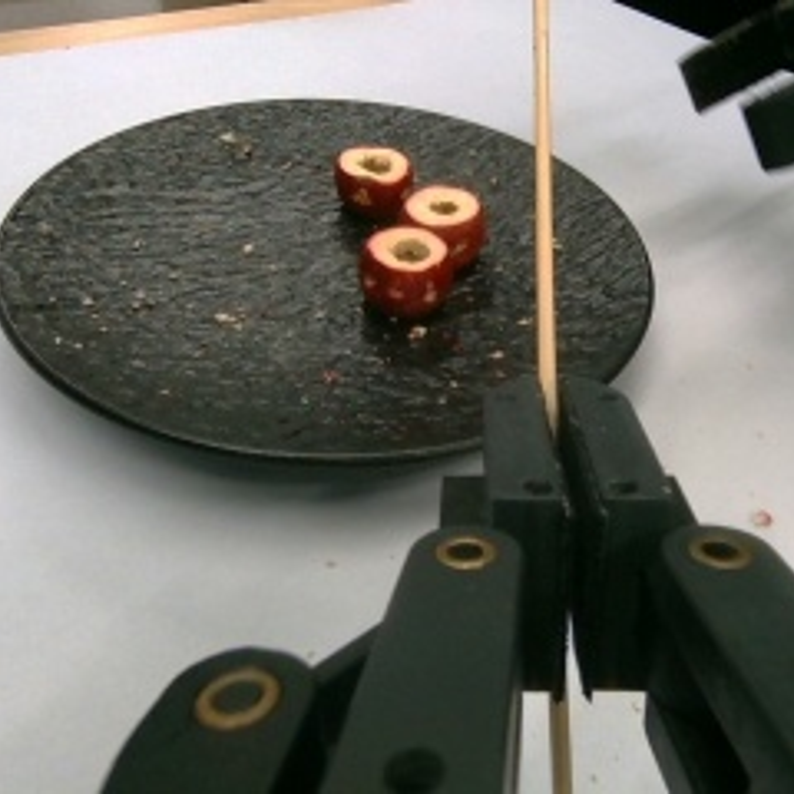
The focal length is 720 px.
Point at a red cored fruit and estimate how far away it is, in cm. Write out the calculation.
Position in the image: (372, 167)
Opposite edges: (335, 183), (411, 183)
Apparent span = 411 − 335 = 76 px
Physical span ≈ 2.8 cm
Distance from the camera = focal length × physical span ÷ apparent span = 720 × 2.8 ÷ 76 = 26.5 cm
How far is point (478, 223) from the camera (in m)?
0.250
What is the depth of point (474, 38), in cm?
47.0
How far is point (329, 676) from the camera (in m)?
0.065
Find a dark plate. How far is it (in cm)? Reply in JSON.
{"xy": [180, 309], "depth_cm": 21.9}
